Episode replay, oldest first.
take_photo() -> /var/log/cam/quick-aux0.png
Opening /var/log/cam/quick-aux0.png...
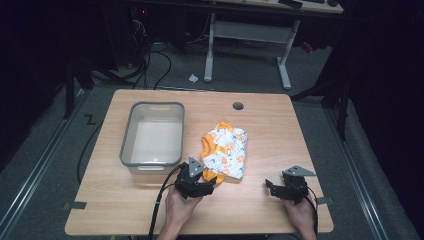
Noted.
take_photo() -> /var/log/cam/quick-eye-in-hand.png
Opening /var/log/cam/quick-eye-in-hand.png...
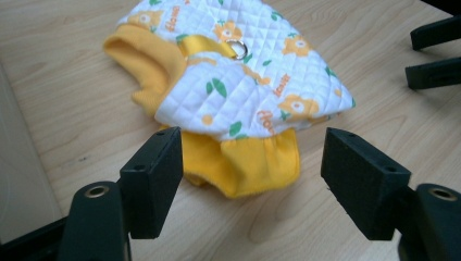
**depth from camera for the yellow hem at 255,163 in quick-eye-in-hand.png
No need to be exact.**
13 centimetres

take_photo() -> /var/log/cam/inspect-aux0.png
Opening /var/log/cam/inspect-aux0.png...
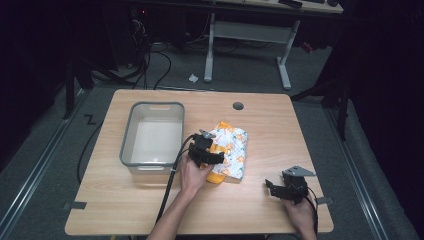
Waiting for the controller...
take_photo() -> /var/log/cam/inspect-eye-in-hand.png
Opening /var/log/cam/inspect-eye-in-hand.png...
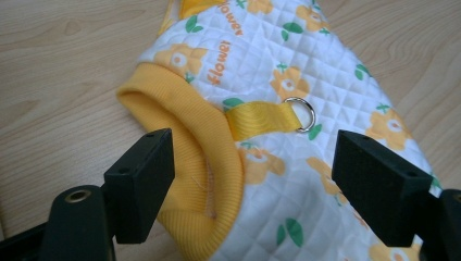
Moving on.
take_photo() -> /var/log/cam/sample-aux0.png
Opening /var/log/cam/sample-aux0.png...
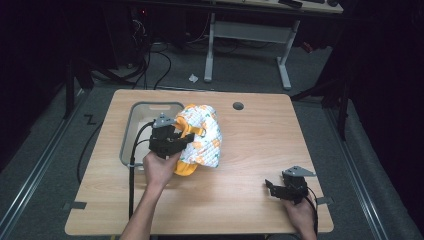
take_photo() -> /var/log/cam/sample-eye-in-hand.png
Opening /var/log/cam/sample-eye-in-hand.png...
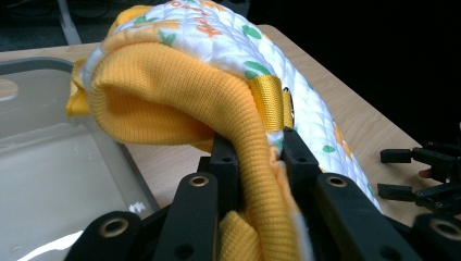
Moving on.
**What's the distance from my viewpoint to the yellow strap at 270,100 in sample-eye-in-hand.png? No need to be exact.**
9 centimetres

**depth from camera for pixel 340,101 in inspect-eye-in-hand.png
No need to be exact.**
16 centimetres

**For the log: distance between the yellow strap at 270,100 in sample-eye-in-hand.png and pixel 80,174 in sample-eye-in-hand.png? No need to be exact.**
24 centimetres

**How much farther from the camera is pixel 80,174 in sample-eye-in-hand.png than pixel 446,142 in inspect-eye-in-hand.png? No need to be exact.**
6 centimetres

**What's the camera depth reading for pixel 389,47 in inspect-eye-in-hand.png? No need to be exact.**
22 centimetres

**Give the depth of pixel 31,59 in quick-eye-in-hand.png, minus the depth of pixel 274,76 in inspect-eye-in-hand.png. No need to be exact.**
5 centimetres

